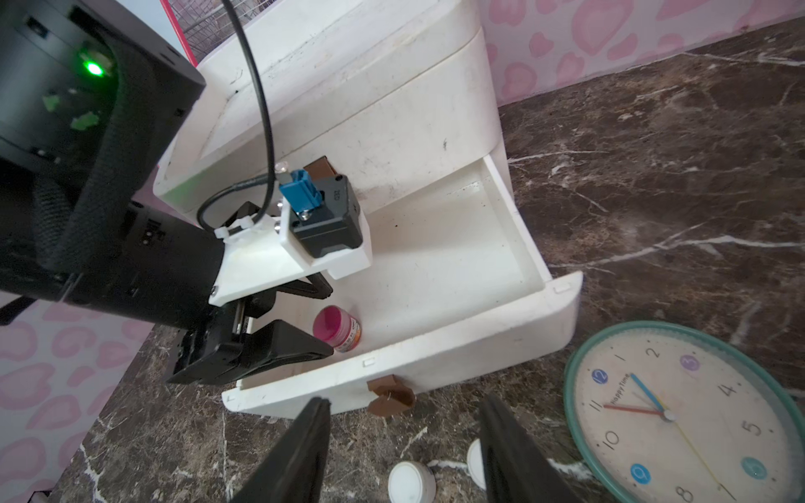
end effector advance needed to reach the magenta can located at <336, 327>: 0.13 meters
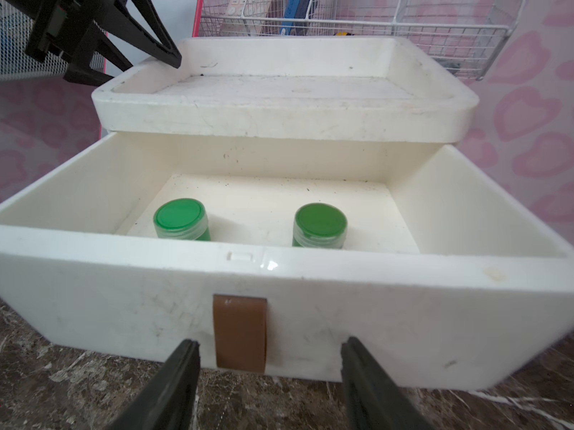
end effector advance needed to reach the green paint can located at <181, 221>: 0.07 meters
